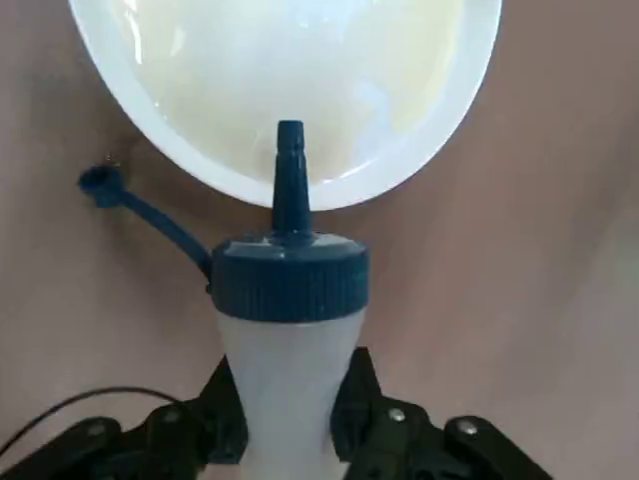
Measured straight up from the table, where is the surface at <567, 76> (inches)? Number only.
0.0

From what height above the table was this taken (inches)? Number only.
7.7

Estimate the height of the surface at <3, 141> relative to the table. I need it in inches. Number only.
0.0

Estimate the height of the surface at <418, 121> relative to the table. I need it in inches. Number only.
0.6

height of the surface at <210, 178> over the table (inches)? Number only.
1.0

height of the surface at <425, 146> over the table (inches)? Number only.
0.9

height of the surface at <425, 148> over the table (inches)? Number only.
0.9

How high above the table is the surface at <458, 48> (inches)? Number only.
0.7

